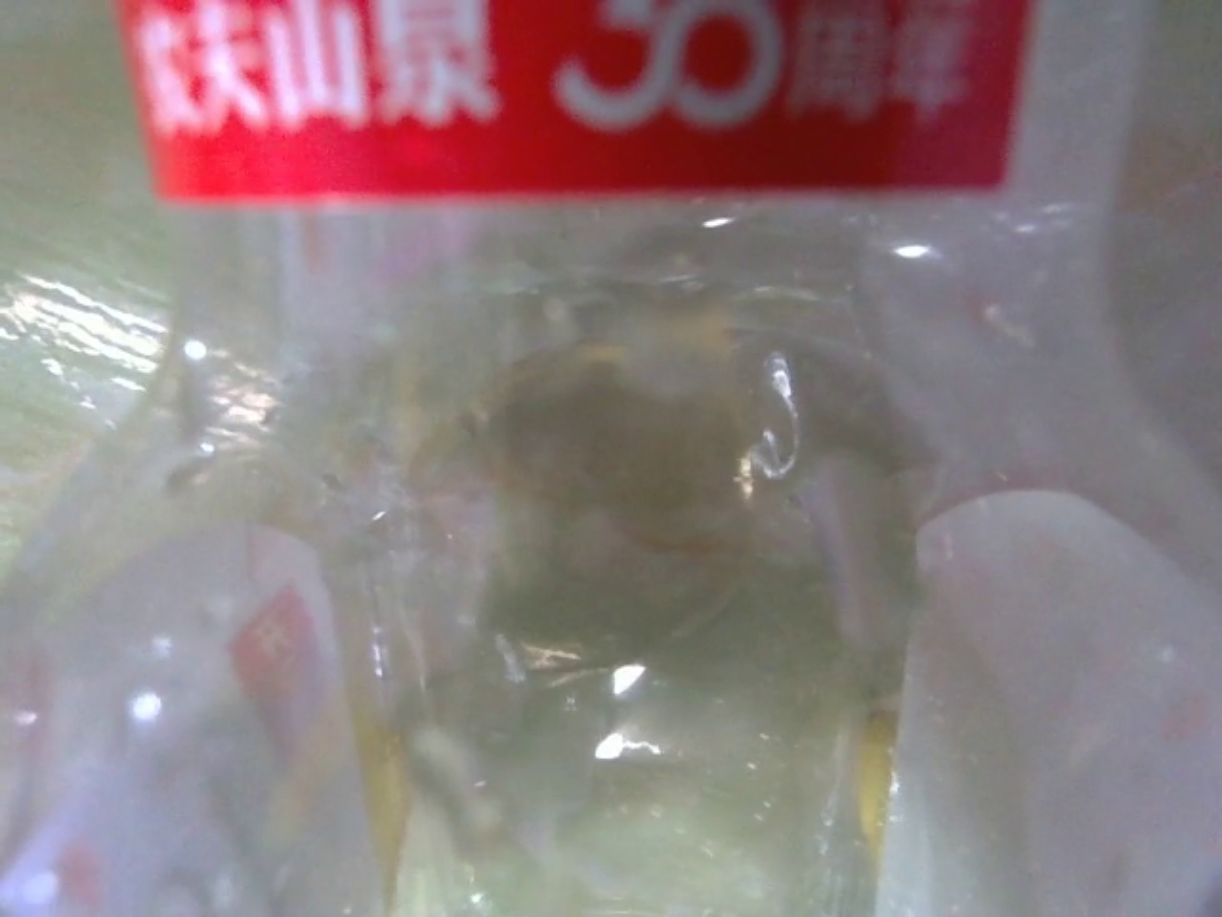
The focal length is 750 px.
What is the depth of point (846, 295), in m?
0.069
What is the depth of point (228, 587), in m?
0.078
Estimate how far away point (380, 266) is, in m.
0.066
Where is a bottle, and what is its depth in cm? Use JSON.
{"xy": [478, 583], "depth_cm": 8.1}
